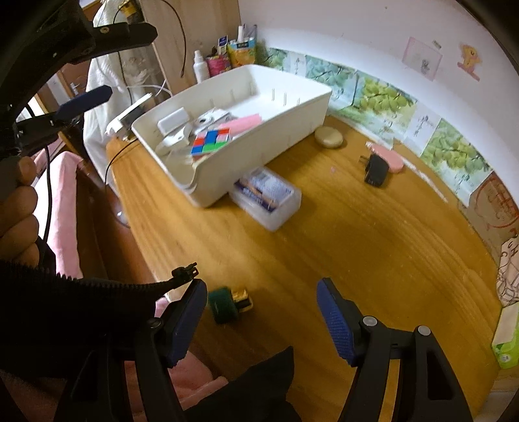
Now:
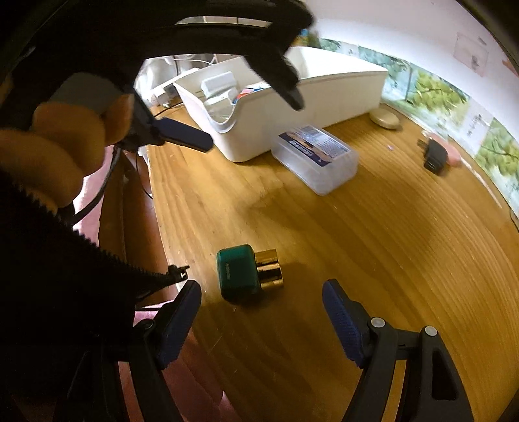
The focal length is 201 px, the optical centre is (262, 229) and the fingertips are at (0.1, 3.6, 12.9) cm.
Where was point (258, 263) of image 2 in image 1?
[233, 298]
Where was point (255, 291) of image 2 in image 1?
[236, 315]
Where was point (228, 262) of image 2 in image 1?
[215, 301]
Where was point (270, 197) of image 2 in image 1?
[234, 238]
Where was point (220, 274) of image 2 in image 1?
[211, 307]
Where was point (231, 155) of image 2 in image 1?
[196, 204]
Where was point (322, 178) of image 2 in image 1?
[272, 218]
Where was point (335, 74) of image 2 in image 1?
[280, 114]
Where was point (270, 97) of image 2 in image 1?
[223, 155]
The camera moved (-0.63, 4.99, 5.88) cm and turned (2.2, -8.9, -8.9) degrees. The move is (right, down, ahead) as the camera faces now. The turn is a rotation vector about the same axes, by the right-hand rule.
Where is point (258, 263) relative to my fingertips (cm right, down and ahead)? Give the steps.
In image 1: (233, 298)
Lens distortion: too large to triangulate
Depth by eye ~ 13.8 cm
Right of the camera = (x - centre x) * depth / focal length = (258 - 262) * 13.8 / 201 = -0.3 cm
Down from the camera = (y - centre y) * depth / focal length = (263 - 229) * 13.8 / 201 = 2.3 cm
From the fingertips = (right, down, depth) - fingertips = (-0.3, 2.3, 13.8) - (0.1, 3.6, 12.9) = (-0.4, -1.3, 0.9) cm
Between the fingers? maybe
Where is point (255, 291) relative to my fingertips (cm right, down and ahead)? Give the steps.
In image 1: (236, 315)
Lens distortion: too large to triangulate
Depth by eye ~ 12.9 cm
Right of the camera = (x - centre x) * depth / focal length = (255 - 262) * 12.9 / 201 = -0.4 cm
Down from the camera = (y - centre y) * depth / focal length = (291 - 229) * 12.9 / 201 = 4.0 cm
From the fingertips = (right, down, depth) - fingertips = (-0.4, 4.0, 12.9) - (0.1, 3.6, 12.9) = (-0.5, 0.4, 0.0) cm
Between the fingers? yes
